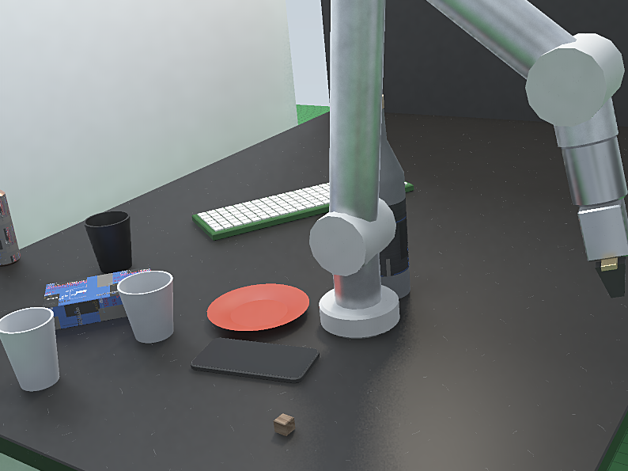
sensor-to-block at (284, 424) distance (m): 0.916
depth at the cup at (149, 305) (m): 1.130
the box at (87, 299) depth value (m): 1.225
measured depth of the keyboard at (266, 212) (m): 1.576
